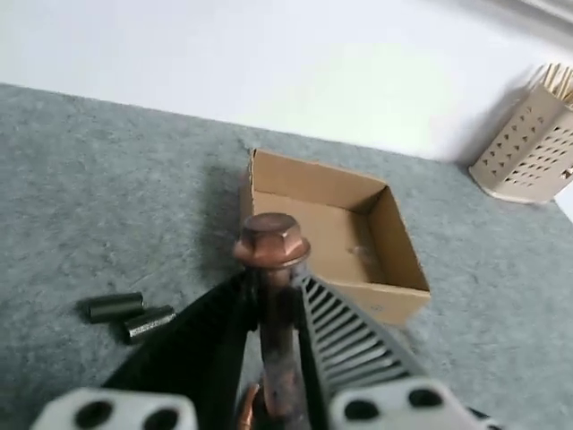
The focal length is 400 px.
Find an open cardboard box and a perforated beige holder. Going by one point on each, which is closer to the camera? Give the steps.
Open cardboard box: pixel (333, 235), depth ≈ 42.2 cm
Perforated beige holder: pixel (528, 148), depth ≈ 55.0 cm
Compare the depths: 42.2 < 55.0
Answer: open cardboard box
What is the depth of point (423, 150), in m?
0.614
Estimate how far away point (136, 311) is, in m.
0.280
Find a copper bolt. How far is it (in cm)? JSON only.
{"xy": [270, 243], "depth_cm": 10.1}
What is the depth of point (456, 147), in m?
0.626
